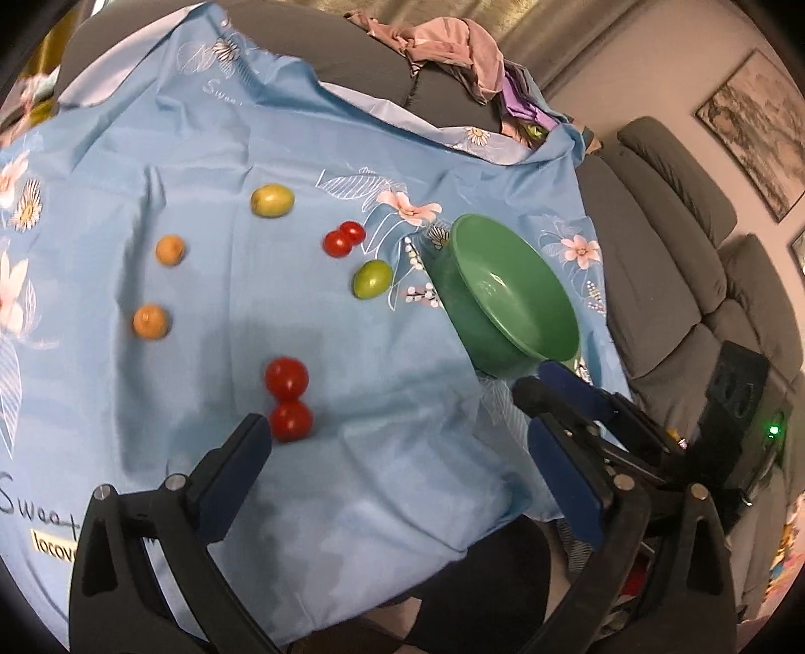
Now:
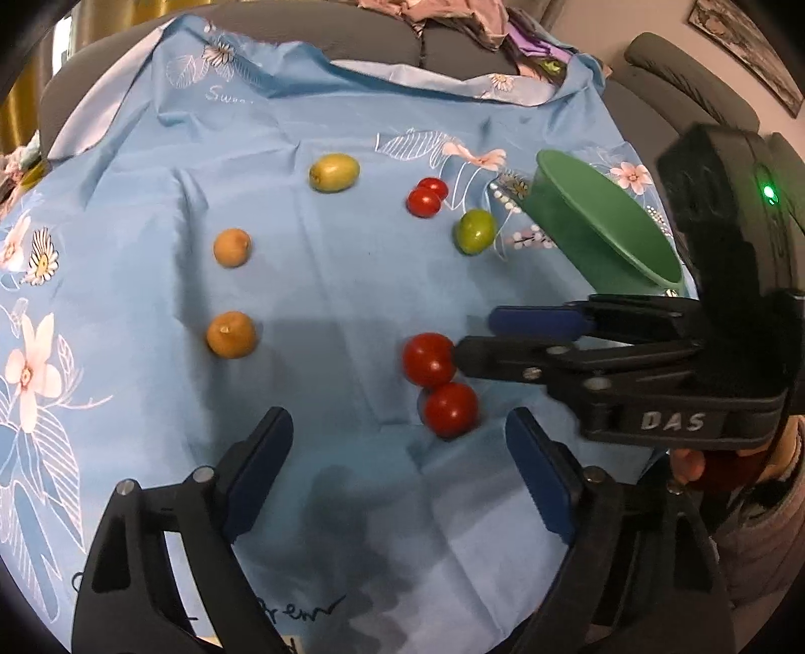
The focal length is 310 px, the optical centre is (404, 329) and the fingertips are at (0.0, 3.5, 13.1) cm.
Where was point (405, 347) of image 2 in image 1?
[269, 364]
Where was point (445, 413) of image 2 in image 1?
[283, 422]
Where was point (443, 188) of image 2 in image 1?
[360, 234]
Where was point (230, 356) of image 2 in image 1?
[145, 337]
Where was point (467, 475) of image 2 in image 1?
[282, 472]
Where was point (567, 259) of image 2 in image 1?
[448, 320]
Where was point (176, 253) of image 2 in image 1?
[127, 246]
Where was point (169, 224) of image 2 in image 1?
[129, 218]
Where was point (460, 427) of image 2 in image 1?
[292, 435]
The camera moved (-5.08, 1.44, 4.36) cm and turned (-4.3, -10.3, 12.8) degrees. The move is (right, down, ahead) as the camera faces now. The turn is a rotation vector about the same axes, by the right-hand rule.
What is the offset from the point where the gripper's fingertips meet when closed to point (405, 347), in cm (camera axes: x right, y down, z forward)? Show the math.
Same point in image 1: (269, 364)
Lens distortion: too large to triangulate
Estimated depth ≈ 16.9 cm
Right of the camera = (x − centre x) × depth / focal length = (405 − 404) × 16.9 / 310 = 0.1 cm
Down from the camera = (y − centre y) × depth / focal length = (347 − 329) × 16.9 / 310 = 1.0 cm
From the fingertips = (right, down, depth) − fingertips = (0.1, 1.0, 16.9) − (0.0, 3.5, 13.1) = (0.1, -2.5, 3.8) cm
Is that point where the fingertips would close? no
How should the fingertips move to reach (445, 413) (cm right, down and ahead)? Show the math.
Same point in image 1: (283, 422)
Lens distortion: too large to triangulate
Estimated depth ≈ 14.7 cm
Right of the camera ≈ 2.0 cm
Down from the camera ≈ 4.2 cm
From the fingertips = (right, down, depth) − fingertips = (2.0, 4.2, 14.7) − (0.0, 3.5, 13.1) = (2.0, 0.7, 1.6) cm
Is that point where the fingertips would close? maybe
